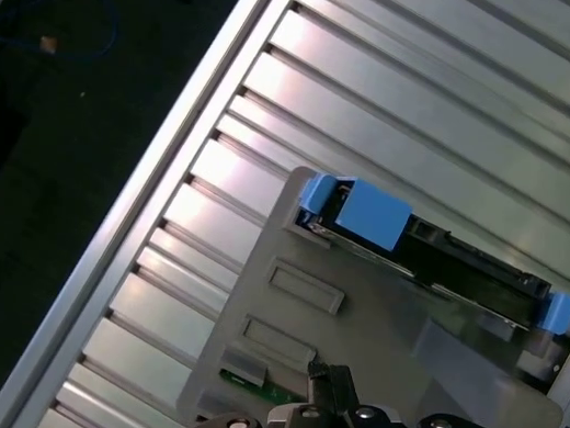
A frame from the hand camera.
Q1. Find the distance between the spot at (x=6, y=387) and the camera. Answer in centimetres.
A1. 33 cm

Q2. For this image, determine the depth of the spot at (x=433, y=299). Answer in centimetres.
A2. 32 cm

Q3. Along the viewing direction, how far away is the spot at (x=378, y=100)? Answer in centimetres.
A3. 33 cm

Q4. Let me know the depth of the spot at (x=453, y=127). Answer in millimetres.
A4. 331 mm

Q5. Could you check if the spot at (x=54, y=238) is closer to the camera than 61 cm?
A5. Nope

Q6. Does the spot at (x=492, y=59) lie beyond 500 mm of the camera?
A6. Nope

